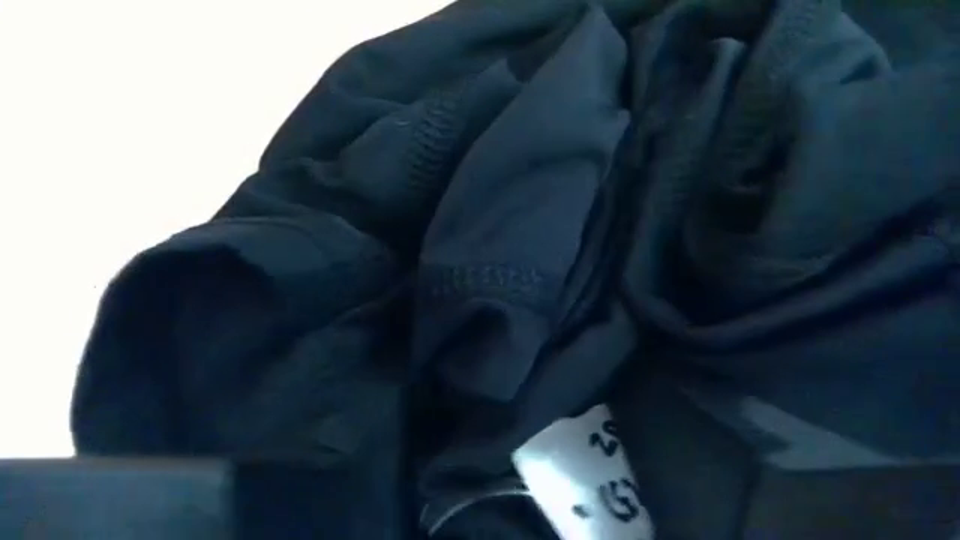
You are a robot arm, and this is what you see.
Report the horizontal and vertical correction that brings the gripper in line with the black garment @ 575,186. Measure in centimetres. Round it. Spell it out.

right: zero centimetres, up: four centimetres

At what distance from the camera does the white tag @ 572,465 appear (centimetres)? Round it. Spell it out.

nine centimetres

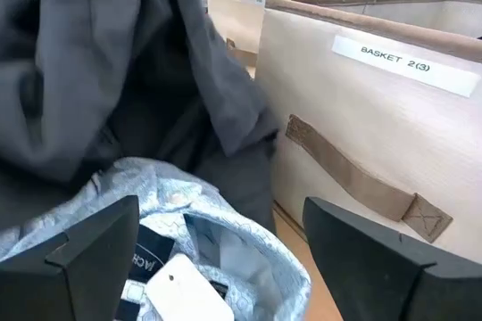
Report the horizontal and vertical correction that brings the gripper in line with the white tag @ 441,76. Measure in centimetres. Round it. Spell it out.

right: twelve centimetres, up: four centimetres

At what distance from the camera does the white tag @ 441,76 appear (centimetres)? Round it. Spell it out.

sixteen centimetres

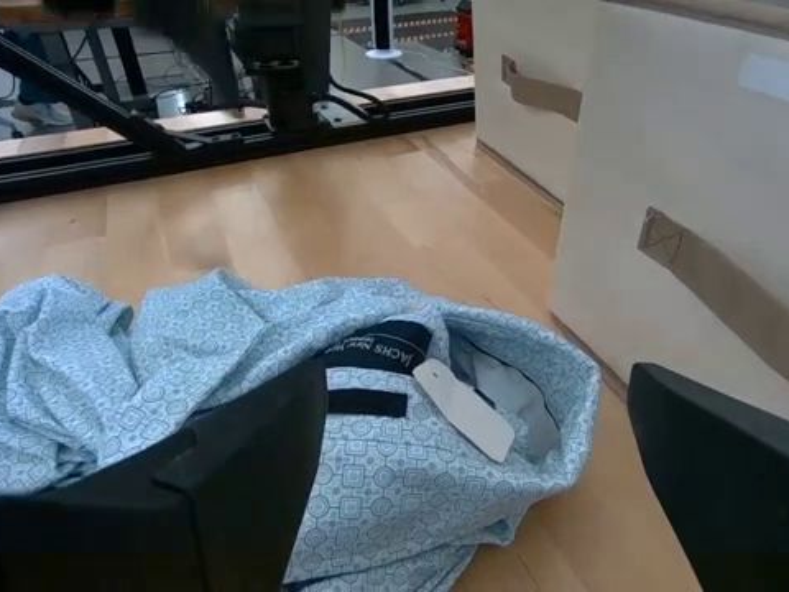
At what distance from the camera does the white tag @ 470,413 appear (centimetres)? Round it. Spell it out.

twenty-two centimetres

